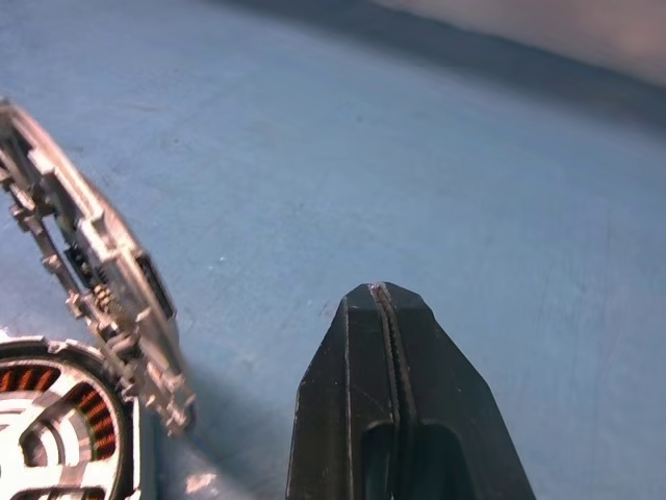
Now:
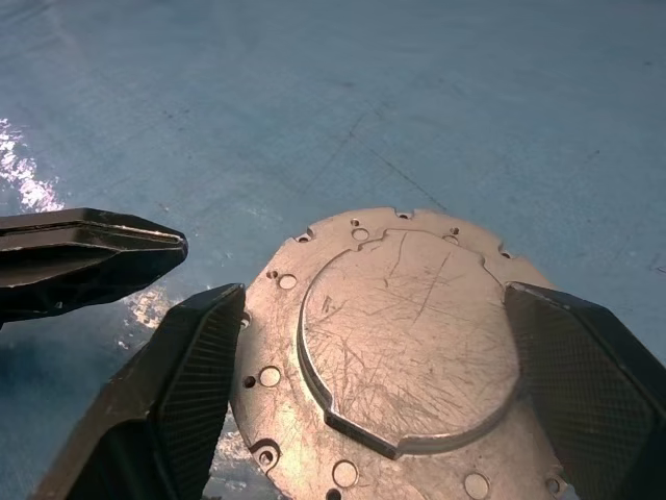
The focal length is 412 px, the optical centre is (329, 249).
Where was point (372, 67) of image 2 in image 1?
[103, 120]
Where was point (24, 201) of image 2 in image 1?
out of view
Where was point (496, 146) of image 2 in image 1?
[209, 196]
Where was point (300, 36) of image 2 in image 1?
[30, 86]
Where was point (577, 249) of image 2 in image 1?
[259, 288]
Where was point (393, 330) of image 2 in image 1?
out of view
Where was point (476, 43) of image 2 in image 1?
[209, 93]
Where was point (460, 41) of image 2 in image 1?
[196, 91]
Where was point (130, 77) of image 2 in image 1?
out of view
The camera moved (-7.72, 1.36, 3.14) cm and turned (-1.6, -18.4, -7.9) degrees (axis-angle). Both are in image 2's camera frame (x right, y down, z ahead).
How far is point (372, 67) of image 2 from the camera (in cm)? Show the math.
Same point in image 1: (103, 120)
Lens distortion: small
With the camera's turn undone = (103, 120) rotated by (1.6, 18.4, 7.9) degrees = (270, 103)
Shift in x = 270 − 372 = -102 px
Pixels from centre = 270 − 329 = -59 px
Depth = (focal length × move right − pixels from centre × move ahead) ÷ shift = (412 × (-7.72) − (-59) × 3.14) ÷ (-102) = (-3180.64 − (-185.26)) ÷ (-102) = -2995.38 ÷ (-102) = 29.4 cm
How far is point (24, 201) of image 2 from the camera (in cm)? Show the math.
Same point in image 1: out of view, so can't triangulate
Depth ≈ 22.4 cm
